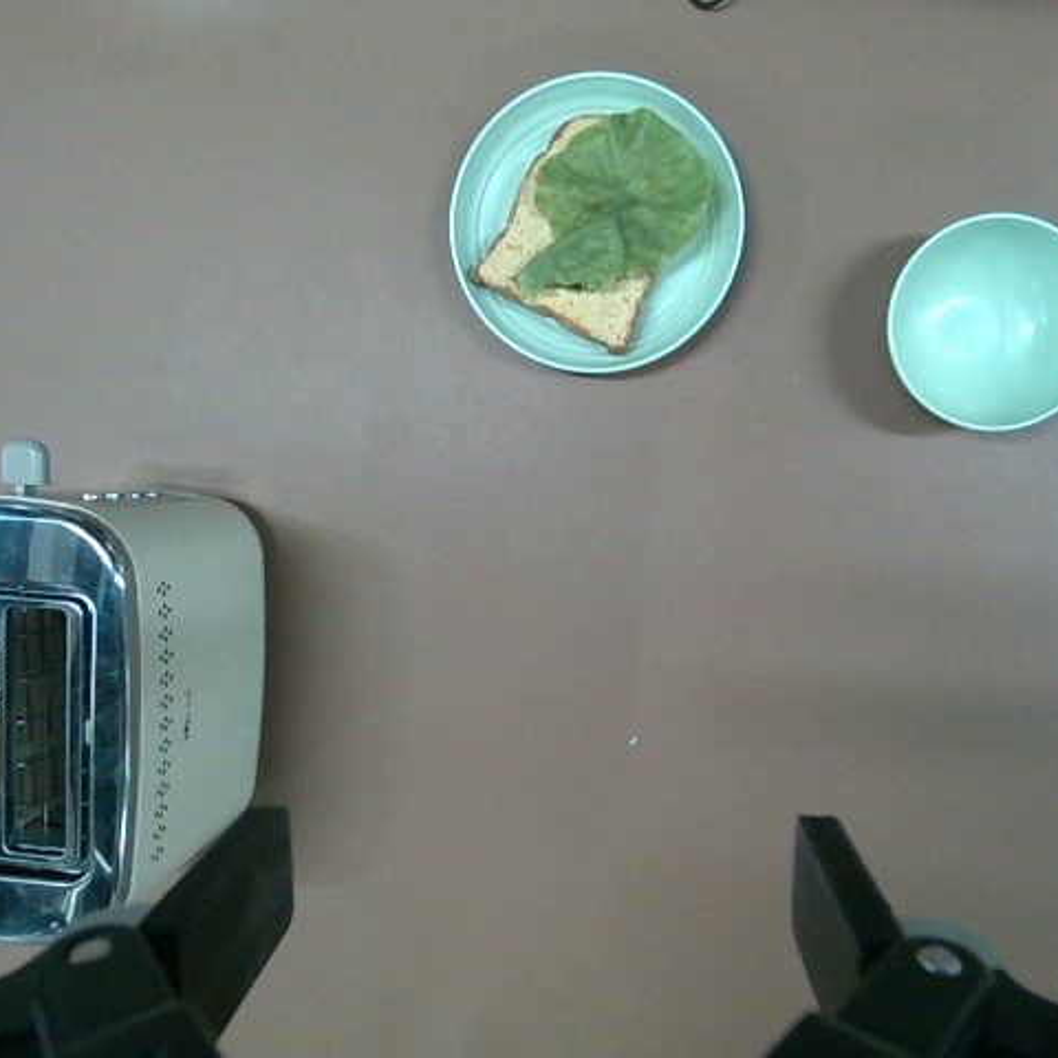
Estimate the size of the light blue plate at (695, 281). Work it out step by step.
Real size ≈ 20.1 cm
Opposite edges: (597, 73), (597, 373)
Apparent size = 373 - 73 = 300 px
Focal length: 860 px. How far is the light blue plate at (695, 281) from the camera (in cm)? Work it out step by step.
Depth = focal length * real size / apparent size = 860 * 20.1 / 300 = 57.6 cm
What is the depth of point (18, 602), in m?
0.461
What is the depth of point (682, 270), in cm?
58.7
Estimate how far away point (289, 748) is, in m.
0.641
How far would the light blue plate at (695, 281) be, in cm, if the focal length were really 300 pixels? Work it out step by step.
Depth = focal length * real size / apparent size = 300 * 20.1 / 300 = 20.1 cm
